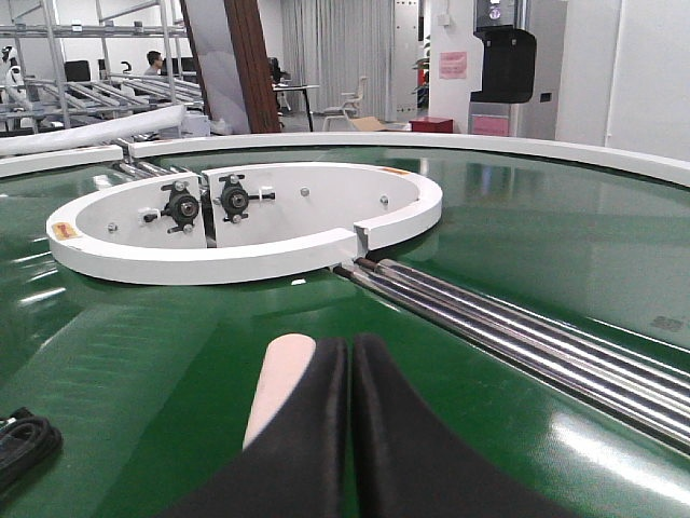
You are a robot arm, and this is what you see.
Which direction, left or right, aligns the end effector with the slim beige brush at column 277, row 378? left
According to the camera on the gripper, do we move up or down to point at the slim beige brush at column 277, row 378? down
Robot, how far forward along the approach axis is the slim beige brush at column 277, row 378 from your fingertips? around 20cm
